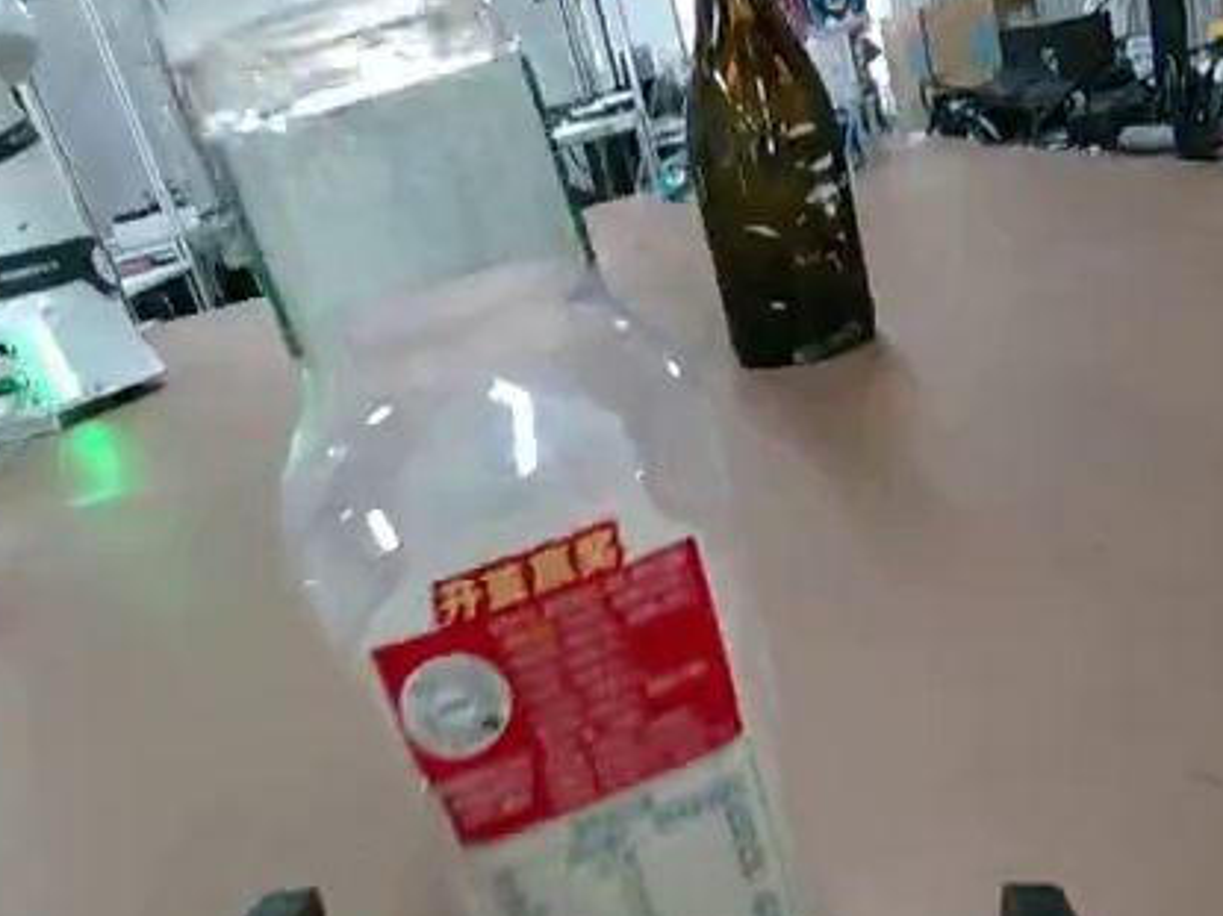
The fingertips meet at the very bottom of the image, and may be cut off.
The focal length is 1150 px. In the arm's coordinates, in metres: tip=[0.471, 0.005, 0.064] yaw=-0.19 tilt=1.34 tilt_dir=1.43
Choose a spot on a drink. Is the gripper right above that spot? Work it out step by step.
Drink: pixel (502, 516)
Where the gripper would land: (675, 890)
Gap right in the picture ≈ -0.004 m
Gap up in the picture ≈ -0.012 m (as if seen from straight overhead; perspective puts the point's pixel above the landing spot)
Picture right, in the arm's axes = (cos(yaw), sin(yaw)) = (cos(-0.19), sin(-0.19)) = (0.982, -0.189)
Picture up, in the arm's axes = (-sin(yaw), cos(yaw)) = (0.189, 0.982)
Move = gap right × picture right + gap up × picture up = -0.004 × (0.982, -0.189) + (-0.012) × (0.189, 0.982) = (-0.006, -0.011) m
New position = tip + move = (0.471, 0.005) + (-0.006, -0.011) = (0.465, -0.006) m
Length of the move = √((-0.006)² + (-0.011)²) = 0.013 m
Lined up (within 0.02 m)? 0.013 < 0.02, so yes
